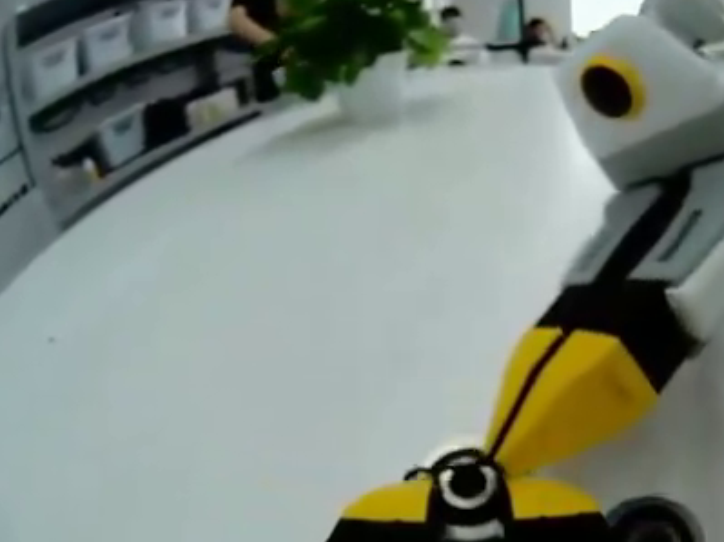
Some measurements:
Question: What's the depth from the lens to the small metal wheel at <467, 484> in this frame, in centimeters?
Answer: Somewhere near 10.6 cm.

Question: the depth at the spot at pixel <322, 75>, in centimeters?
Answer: That's 65.3 cm.

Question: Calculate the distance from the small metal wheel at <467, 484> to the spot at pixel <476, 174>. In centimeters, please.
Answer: I get 32.9 cm.

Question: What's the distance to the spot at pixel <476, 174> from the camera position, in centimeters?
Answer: It's 37.6 cm away.

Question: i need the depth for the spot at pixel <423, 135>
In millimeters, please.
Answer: Approximately 548 mm.

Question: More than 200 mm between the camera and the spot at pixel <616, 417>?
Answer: No

